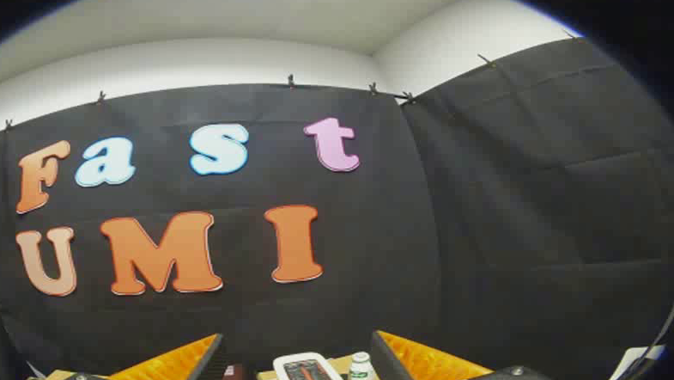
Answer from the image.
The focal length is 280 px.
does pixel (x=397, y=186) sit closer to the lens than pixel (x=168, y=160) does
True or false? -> false
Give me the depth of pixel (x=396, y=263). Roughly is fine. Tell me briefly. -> In camera coordinates, pixel (x=396, y=263) has a depth of 1012 mm.
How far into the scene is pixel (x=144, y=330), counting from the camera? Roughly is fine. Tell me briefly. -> The distance from the camera to pixel (x=144, y=330) is 609 mm.
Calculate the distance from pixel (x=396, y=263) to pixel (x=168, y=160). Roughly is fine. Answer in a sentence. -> Taking depth into account, pixel (x=396, y=263) and pixel (x=168, y=160) are 911 mm apart.
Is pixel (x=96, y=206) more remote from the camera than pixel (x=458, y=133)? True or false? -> false
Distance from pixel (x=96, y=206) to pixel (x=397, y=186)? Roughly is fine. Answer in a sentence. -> The direct distance between pixel (x=397, y=186) and pixel (x=96, y=206) works out to 1105 mm.
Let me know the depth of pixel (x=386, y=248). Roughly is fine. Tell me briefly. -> Pixel (x=386, y=248) is at a depth of 1014 mm.
